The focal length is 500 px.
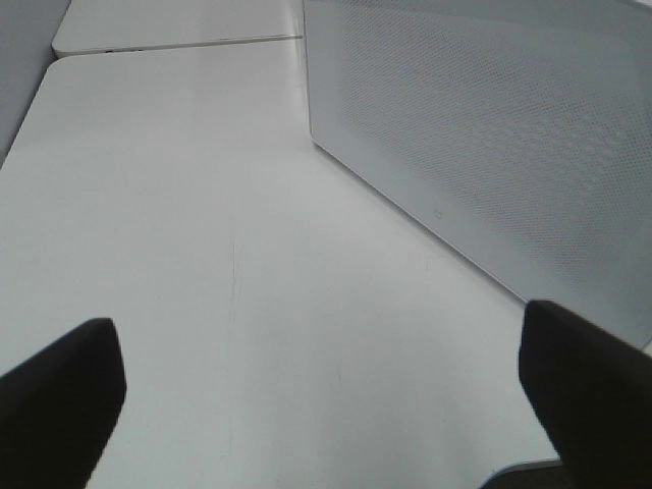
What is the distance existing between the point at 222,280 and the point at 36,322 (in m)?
0.153

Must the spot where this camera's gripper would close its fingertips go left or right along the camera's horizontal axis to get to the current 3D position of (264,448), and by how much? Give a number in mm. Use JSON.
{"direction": "left", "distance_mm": 41}

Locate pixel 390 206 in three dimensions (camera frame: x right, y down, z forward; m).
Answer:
(0.064, -0.015, 0.482)

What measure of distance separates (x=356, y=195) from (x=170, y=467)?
27.9cm

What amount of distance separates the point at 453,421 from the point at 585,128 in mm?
211

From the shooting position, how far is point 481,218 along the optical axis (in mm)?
385

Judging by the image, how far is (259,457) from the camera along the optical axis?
1.125 ft

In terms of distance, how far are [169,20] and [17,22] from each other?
19.5 centimetres

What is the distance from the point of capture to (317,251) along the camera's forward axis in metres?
0.453

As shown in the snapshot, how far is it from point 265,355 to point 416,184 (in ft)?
0.615

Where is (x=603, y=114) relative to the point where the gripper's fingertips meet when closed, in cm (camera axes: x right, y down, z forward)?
(14.4, -8.7, 14.1)

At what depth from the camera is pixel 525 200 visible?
33.7 centimetres

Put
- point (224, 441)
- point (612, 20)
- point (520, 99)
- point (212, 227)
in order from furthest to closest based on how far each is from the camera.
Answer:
point (212, 227) > point (224, 441) > point (520, 99) > point (612, 20)

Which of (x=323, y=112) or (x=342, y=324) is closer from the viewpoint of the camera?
(x=342, y=324)

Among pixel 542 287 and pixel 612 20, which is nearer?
pixel 612 20

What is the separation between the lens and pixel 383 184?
1.545 feet

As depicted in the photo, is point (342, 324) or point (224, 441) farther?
point (342, 324)

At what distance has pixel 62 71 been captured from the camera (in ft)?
2.147

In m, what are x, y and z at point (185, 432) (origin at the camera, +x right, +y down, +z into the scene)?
(-0.097, 0.148, 0.356)

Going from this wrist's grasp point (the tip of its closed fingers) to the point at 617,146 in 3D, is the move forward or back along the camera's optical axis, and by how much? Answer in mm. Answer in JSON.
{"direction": "forward", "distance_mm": 144}

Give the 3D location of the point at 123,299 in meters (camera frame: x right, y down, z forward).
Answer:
(-0.170, 0.065, 0.429)

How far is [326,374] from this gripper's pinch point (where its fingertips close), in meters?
0.270

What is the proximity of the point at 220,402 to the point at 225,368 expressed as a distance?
0.026 m

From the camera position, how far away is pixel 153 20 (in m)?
0.727

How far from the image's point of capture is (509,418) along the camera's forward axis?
35.3 cm

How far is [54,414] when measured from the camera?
93 millimetres

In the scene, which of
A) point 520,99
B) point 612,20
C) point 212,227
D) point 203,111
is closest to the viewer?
point 612,20
